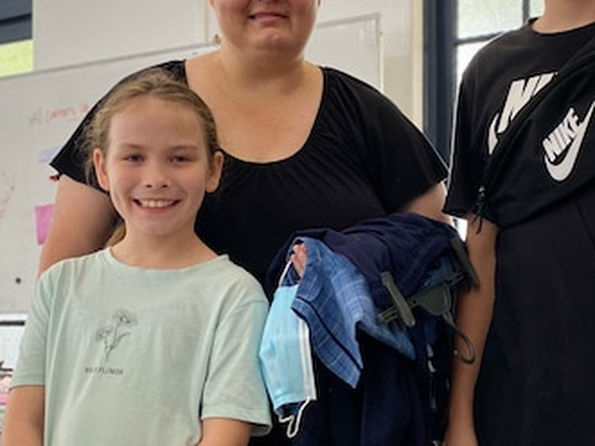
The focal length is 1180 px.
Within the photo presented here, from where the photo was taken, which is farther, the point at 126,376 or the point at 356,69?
the point at 356,69

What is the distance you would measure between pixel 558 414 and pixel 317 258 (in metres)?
0.33

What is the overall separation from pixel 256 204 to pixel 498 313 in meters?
0.34

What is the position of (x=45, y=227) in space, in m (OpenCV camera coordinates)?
(-0.93, 0.02, 4.42)

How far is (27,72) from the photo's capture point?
4709 mm

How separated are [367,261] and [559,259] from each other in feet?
0.78

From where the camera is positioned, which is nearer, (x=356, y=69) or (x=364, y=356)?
(x=364, y=356)

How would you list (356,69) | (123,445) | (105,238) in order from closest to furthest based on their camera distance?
(123,445) → (105,238) → (356,69)

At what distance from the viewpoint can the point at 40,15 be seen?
4.67 m

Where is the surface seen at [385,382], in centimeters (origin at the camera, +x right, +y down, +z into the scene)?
(11, 19, 143)

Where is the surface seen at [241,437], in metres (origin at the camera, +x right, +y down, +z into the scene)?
(-0.06, 0.24, 1.35)

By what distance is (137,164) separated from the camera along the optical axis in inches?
57.6

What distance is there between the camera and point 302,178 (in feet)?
4.96

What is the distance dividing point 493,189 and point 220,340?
0.40 m

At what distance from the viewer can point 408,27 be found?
3.68 metres

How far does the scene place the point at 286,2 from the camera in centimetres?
153

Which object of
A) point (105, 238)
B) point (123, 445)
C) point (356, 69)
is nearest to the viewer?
point (123, 445)

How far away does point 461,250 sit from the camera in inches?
58.0

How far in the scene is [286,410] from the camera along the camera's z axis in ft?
4.60

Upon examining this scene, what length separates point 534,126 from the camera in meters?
1.44

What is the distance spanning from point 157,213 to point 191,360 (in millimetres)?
187

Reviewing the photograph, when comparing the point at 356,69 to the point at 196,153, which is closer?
the point at 196,153

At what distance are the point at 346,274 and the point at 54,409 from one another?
0.39 meters
